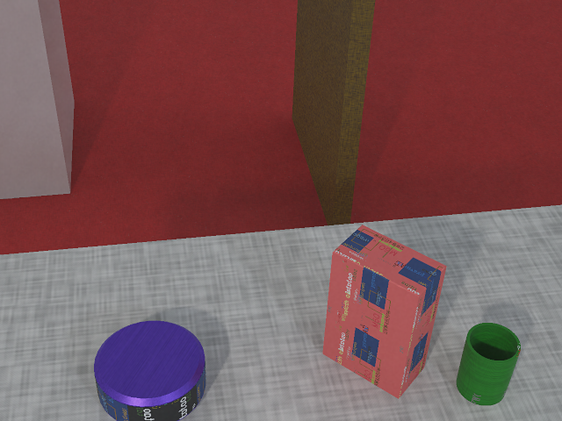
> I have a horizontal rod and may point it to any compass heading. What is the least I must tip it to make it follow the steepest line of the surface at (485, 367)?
90 deg
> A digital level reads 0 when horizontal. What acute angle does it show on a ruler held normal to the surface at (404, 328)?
0 deg
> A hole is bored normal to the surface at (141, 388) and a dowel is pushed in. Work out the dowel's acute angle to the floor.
90 deg
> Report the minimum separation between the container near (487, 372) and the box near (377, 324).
2.6 cm
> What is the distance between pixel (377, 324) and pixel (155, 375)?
17.1 cm
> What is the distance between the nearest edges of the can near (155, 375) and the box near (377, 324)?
9.9 cm
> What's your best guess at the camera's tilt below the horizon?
39 deg
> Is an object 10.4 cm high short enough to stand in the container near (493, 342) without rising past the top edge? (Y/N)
N
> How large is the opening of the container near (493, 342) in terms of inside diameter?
3.6 cm
